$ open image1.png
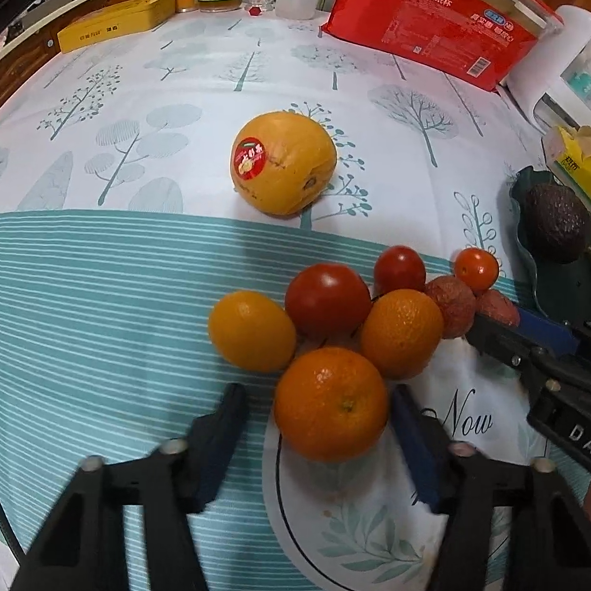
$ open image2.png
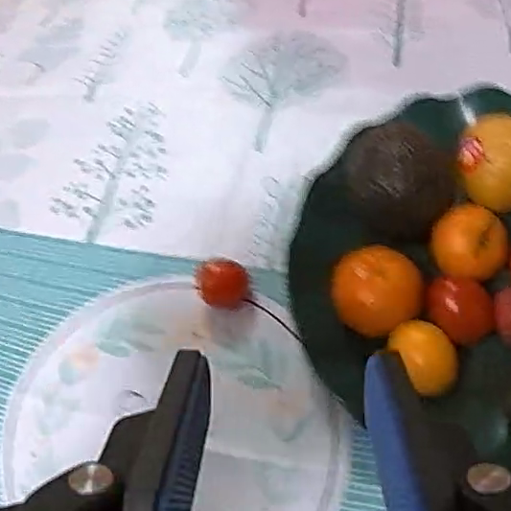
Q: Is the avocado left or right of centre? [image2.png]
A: right
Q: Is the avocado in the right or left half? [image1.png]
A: right
